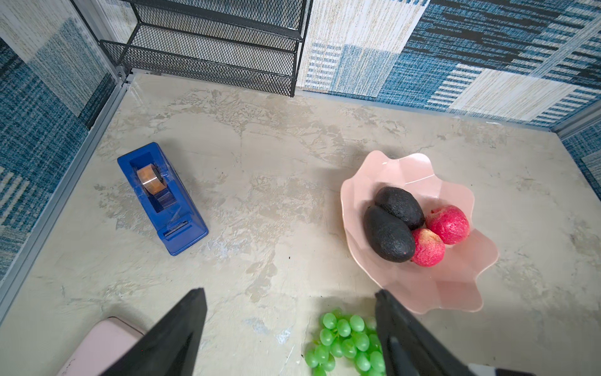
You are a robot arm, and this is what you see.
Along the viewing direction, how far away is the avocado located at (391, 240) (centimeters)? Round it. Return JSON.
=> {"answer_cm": 32}
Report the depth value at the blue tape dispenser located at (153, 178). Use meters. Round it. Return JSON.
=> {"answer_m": 0.29}
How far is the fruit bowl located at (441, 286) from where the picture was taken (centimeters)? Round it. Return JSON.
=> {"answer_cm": 33}
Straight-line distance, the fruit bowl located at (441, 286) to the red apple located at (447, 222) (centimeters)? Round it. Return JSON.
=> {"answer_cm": 9}
